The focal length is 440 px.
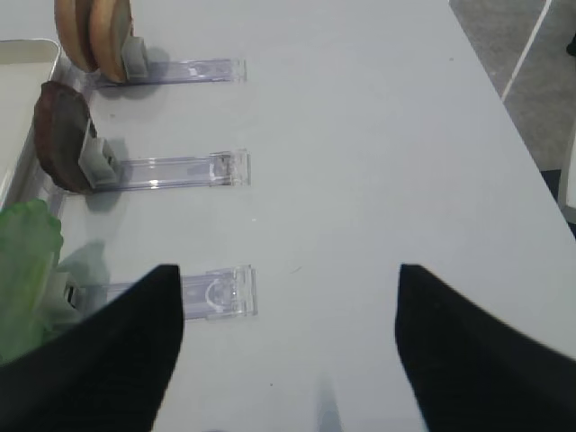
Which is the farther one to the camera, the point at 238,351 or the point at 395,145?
the point at 395,145

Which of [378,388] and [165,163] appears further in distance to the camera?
[165,163]

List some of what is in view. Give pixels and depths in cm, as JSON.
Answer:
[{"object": "lettuce", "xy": [27, 271], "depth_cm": 28.4}, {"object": "worktop", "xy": [378, 162], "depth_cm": 42.3}]

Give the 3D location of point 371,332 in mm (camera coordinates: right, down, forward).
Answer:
(59, 96, 324)

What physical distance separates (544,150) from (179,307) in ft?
5.57

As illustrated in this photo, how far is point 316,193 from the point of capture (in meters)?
0.40

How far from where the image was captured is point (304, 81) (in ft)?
1.62

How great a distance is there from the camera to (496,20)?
6.620 ft

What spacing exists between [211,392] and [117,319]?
9.27 inches

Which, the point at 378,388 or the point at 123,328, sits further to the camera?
the point at 378,388

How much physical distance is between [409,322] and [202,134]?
366mm

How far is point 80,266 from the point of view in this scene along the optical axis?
1.159 feet

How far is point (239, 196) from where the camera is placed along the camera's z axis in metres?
0.40

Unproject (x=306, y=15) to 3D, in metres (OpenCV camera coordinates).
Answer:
(0.021, -0.242, 0.572)

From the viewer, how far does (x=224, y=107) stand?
18.36 inches

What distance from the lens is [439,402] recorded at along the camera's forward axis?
3.70 inches

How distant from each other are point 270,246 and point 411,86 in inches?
10.05

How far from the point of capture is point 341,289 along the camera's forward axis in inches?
13.56
